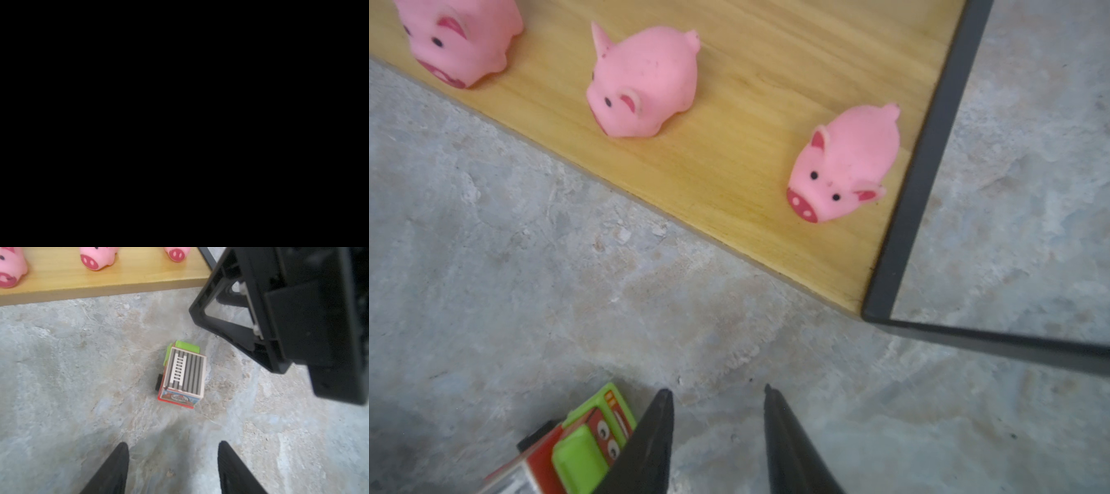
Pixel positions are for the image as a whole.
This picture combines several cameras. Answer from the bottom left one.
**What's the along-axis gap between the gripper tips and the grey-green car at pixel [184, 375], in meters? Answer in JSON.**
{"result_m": 0.027}

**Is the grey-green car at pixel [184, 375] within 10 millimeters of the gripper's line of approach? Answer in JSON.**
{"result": false}

